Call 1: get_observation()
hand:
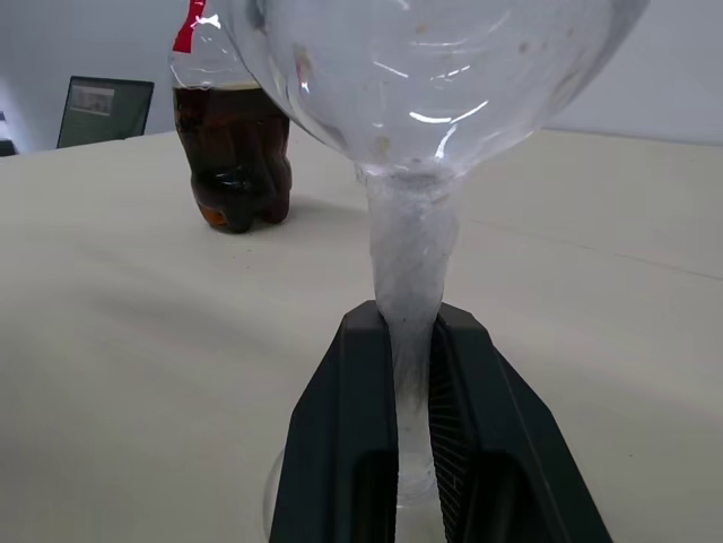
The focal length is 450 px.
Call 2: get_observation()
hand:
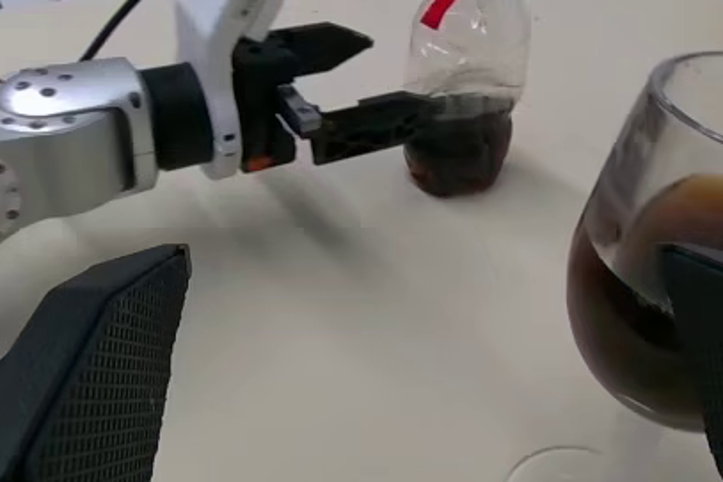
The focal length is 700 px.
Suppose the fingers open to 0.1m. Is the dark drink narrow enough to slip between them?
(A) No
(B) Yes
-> (B) Yes
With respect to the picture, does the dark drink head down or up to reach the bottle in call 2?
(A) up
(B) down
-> (A) up
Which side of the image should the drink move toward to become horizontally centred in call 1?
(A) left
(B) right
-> (B) right
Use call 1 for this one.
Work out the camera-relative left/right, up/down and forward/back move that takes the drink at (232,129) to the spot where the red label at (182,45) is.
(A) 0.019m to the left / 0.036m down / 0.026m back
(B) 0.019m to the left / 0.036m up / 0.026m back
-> (B) 0.019m to the left / 0.036m up / 0.026m back
